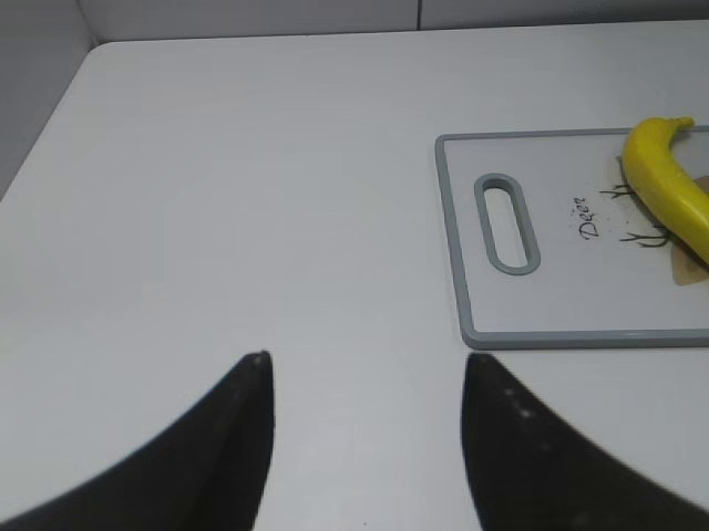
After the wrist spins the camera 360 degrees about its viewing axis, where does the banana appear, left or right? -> Right
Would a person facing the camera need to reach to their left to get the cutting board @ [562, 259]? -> Yes
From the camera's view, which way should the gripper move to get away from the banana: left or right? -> Left
